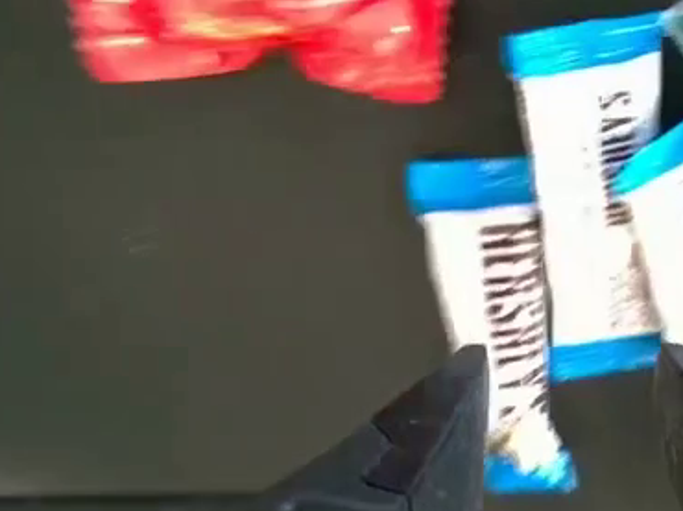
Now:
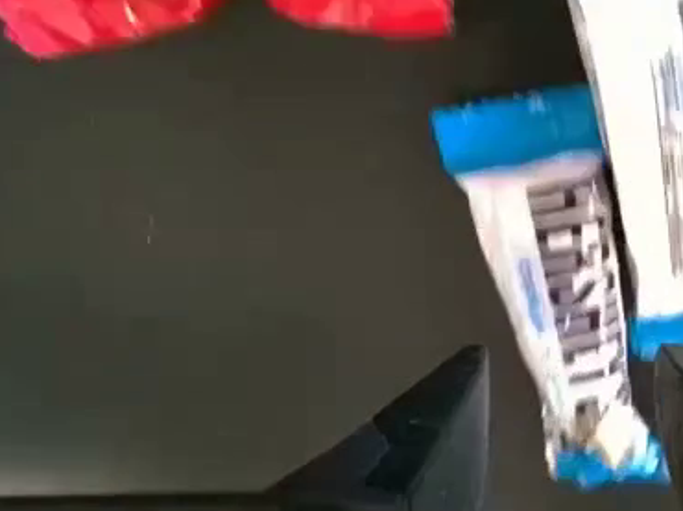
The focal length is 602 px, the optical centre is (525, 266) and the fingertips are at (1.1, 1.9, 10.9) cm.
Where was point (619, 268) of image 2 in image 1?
[544, 298]
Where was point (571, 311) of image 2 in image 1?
[502, 327]
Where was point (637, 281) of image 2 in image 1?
[556, 311]
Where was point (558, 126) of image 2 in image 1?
[502, 184]
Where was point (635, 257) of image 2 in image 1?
[556, 291]
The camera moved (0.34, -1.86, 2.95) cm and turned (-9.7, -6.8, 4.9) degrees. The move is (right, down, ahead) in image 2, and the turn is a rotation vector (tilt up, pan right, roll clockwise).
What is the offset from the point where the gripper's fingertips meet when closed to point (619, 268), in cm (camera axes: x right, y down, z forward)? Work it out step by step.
Match in image 1: (544, 298)
Lens distortion: small
With the camera's turn undone = (544, 298) rotated by (9.7, 6.8, -4.9) degrees = (615, 191)
Parallax in y = 191 - 268 = -77 px
Pixels from centre = 191 - 266 = -75 px
Depth = (focal length * move down - pixels from centre * move ahead) / parallax = (602 * (-1.86) - (-75) * 2.95) / (-77) = (-1119.72 - (-221.25)) / (-77) = -898.47 / (-77) = 11.7 cm
Right of the camera = (x - centre x) * depth / focal length = (619 - 525) * 11.7 / 602 = 1.8 cm
Down from the camera = (y - centre y) * depth / focal length = (268 - 266) * 11.7 / 602 = 0.0 cm
Offset = (right, down, depth) - fingertips = (1.8, 0.0, 11.7) - (1.1, 1.9, 10.9) = (0.7, -1.9, 0.8) cm
Would closing now pinch that exact spot? maybe
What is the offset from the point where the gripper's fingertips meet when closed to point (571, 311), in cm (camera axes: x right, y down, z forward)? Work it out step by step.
Match in image 1: (502, 327)
Lens distortion: small
With the camera's turn undone = (502, 327) rotated by (9.7, 6.8, -4.9) degrees = (575, 224)
Parallax in y = 224 - 311 = -87 px
Pixels from centre = 224 - 266 = -42 px
Depth = (focal length * move down - pixels from centre * move ahead) / parallax = (602 * (-1.86) - (-42) * 2.95) / (-87) = (-1119.72 - (-123.9)) / (-87) = -995.82 / (-87) = 11.4 cm
Right of the camera = (x - centre x) * depth / focal length = (571 - 525) * 11.4 / 602 = 0.9 cm
Down from the camera = (y - centre y) * depth / focal length = (311 - 266) * 11.4 / 602 = 0.9 cm
Offset = (right, down, depth) - fingertips = (0.9, 0.9, 11.4) - (1.1, 1.9, 10.9) = (-0.2, -1.0, 0.5) cm
Would closing now pinch that exact spot? maybe
